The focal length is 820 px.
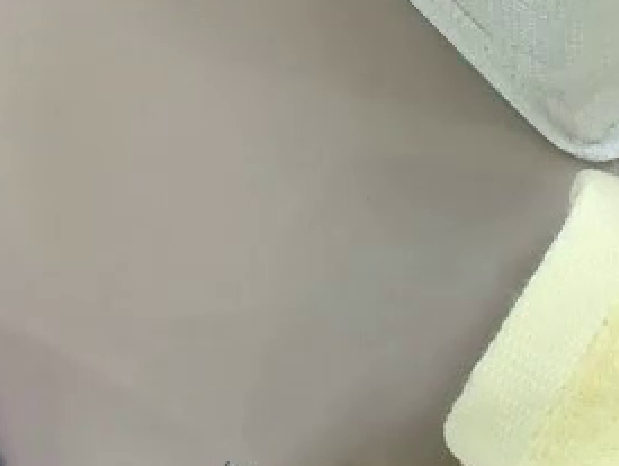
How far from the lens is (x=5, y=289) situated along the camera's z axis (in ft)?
0.992

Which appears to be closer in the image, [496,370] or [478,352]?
[496,370]

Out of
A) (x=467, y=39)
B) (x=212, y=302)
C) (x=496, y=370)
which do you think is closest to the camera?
(x=496, y=370)

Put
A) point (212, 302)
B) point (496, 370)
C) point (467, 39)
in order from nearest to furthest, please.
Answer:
point (496, 370)
point (467, 39)
point (212, 302)

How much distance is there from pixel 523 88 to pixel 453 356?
0.275ft

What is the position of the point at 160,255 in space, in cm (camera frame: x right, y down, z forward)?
(-5.2, 0.8, 28.1)

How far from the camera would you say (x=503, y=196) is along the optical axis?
246mm

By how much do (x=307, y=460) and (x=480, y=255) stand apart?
0.086 metres

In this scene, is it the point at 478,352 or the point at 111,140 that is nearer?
the point at 478,352

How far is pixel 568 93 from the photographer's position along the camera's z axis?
182mm

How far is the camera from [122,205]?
0.288 m

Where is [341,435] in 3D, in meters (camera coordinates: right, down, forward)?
(0.009, 0.065, 0.255)

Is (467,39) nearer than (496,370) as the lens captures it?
No

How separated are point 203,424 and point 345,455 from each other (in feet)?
0.165

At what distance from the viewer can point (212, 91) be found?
0.921 ft

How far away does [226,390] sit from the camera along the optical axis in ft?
0.882

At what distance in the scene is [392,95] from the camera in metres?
0.260

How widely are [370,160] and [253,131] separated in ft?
0.139

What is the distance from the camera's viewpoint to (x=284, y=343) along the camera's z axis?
0.264 m

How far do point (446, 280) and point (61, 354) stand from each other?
14.4 cm

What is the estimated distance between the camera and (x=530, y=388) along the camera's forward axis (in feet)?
0.545

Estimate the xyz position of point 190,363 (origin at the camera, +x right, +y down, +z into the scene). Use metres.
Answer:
(-0.041, 0.044, 0.274)

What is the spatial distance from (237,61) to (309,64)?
2.7 centimetres
